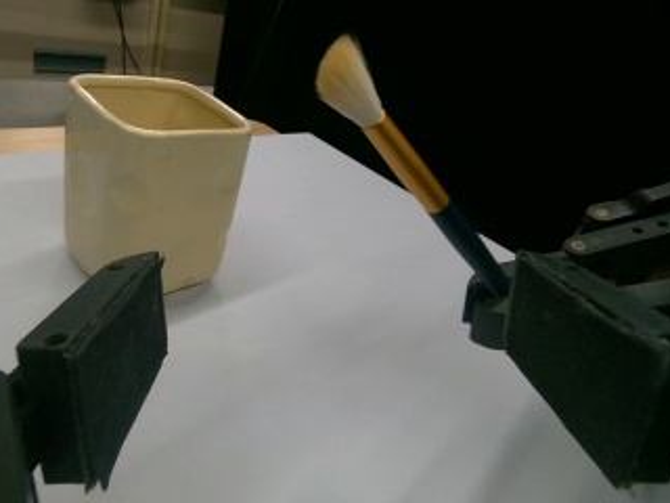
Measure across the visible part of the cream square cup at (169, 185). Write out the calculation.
True size ≈ 9.4 cm
Opposite edges: (66, 175), (236, 192)
Size in the image = sqrt((236 - 66)^2 + (192 - 175)^2) = 171 px
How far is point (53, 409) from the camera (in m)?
0.07
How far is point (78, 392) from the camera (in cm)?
6.4
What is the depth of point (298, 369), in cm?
26.1
